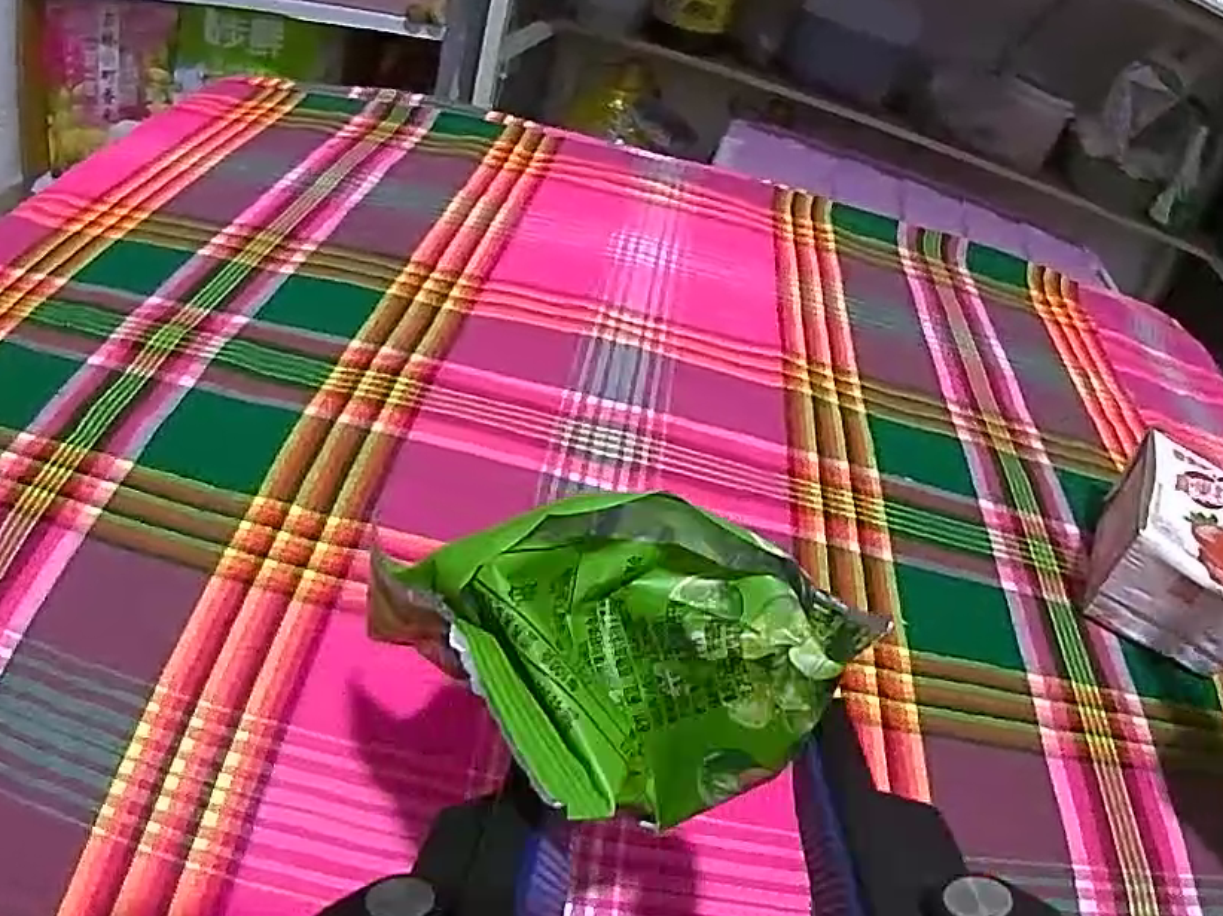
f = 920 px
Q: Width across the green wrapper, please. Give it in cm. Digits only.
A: 4.6
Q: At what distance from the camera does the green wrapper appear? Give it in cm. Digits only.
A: 10.3
